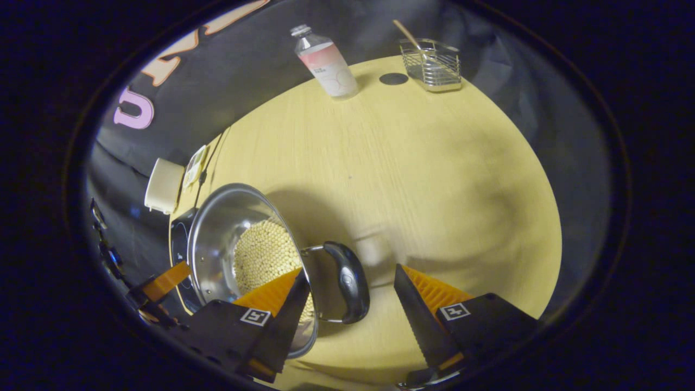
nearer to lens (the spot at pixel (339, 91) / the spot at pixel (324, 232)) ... spot at pixel (324, 232)
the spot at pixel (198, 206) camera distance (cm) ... 36.5
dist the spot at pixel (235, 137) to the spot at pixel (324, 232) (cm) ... 41.2
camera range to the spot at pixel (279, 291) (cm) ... 10.1
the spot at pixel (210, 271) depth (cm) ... 22.1
